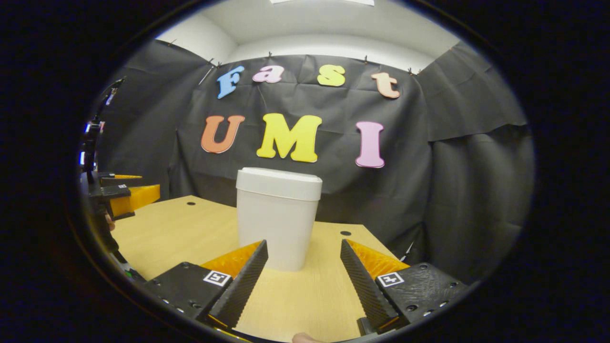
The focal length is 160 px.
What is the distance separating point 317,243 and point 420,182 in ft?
2.342

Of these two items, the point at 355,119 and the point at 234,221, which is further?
the point at 355,119

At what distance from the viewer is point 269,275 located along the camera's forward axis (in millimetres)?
322

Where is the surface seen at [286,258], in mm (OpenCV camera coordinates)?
(-53, 236, 337)

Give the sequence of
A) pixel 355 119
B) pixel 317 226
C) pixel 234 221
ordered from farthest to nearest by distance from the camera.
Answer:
pixel 355 119 > pixel 317 226 > pixel 234 221

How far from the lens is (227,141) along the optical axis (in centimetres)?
83.3

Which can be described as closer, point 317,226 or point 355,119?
point 317,226

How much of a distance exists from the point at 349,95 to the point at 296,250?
0.962 meters

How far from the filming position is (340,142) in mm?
800

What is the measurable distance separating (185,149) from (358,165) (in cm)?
114.2

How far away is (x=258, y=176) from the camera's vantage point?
0.316 m

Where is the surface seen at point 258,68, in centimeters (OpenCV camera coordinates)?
(-38.0, -97.0, 85.1)

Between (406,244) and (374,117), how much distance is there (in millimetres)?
934

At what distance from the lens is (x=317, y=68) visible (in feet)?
2.706

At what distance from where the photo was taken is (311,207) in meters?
0.327

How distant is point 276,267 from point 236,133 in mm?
846

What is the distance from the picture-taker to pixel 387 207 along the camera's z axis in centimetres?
77.2

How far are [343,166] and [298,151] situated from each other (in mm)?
259

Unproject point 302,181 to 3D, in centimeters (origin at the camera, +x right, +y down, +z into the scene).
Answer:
(-1.0, 1.0, 31.5)

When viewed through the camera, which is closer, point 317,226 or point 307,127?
point 317,226

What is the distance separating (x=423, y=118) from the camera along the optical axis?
27.80 inches

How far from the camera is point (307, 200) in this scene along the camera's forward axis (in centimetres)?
32.0

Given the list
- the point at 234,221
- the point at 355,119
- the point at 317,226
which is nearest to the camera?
the point at 234,221
